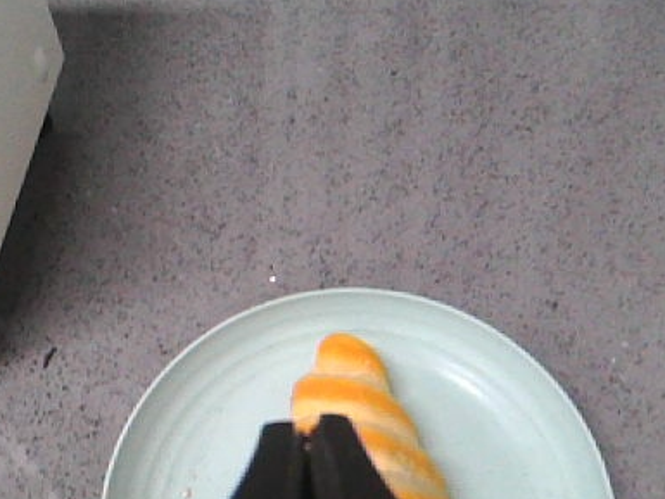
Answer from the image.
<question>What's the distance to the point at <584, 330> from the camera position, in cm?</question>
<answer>41.0 centimeters</answer>
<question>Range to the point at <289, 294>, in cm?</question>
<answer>42.8 centimeters</answer>
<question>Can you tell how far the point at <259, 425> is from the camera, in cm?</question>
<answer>37.9 centimeters</answer>
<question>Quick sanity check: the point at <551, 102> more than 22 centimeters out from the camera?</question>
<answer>yep</answer>
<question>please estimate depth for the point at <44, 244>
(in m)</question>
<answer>0.452 meters</answer>
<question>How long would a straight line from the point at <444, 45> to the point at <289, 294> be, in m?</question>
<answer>0.218 meters</answer>
